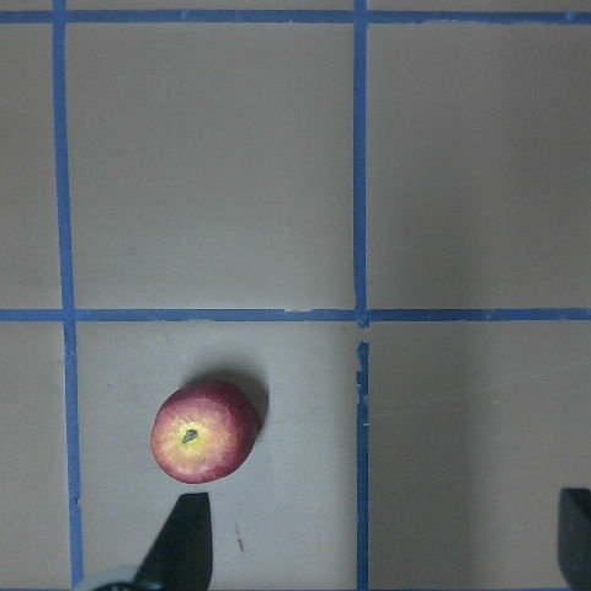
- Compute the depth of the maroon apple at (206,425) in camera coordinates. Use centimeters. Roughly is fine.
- That's 42 centimeters.
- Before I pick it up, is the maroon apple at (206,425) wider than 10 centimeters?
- No.
